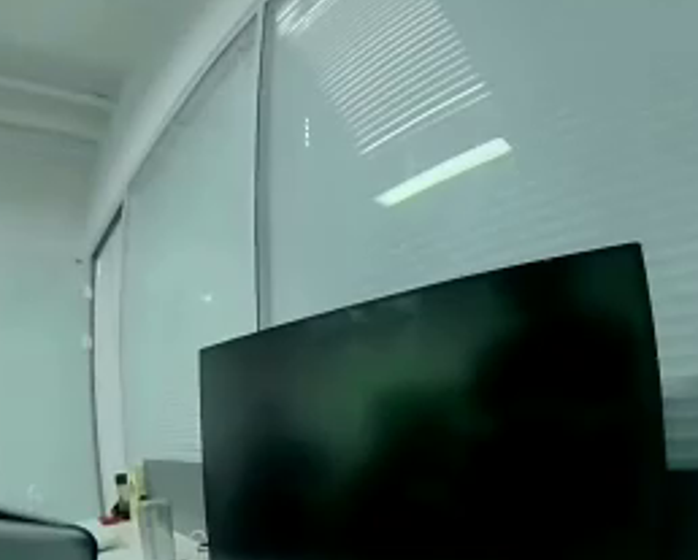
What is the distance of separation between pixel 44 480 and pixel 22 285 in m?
1.30

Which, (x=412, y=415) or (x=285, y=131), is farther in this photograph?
(x=285, y=131)

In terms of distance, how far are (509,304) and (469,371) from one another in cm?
8.0

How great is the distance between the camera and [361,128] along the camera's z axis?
0.87m

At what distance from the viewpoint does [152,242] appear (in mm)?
1733

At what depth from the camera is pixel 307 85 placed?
1.06 m

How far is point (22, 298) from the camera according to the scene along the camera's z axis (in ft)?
8.16

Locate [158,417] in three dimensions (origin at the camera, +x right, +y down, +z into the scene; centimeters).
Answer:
(-74.2, 48.4, 144.5)

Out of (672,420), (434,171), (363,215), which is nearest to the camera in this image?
(672,420)

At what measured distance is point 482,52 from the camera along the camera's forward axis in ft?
2.26

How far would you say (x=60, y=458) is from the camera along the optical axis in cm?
226.4

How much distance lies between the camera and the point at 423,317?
0.45 m

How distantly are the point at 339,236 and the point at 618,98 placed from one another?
53.3 centimetres

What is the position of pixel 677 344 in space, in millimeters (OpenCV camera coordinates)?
(373, 48, 386)

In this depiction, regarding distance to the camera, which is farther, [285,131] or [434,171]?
[285,131]

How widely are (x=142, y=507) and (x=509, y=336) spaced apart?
31.08 inches

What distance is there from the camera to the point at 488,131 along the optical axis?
643 mm

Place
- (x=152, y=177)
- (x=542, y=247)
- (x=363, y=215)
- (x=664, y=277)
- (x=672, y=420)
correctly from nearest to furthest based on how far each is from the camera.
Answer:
(x=672, y=420)
(x=664, y=277)
(x=542, y=247)
(x=363, y=215)
(x=152, y=177)

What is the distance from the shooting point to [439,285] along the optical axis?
44.9cm

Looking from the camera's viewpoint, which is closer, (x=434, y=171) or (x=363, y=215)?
(x=434, y=171)

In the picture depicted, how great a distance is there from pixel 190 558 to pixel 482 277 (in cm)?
93.5

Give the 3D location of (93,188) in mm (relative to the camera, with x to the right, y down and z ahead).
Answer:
(-1839, -761, 2915)

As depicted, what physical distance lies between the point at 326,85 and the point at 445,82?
0.36 meters
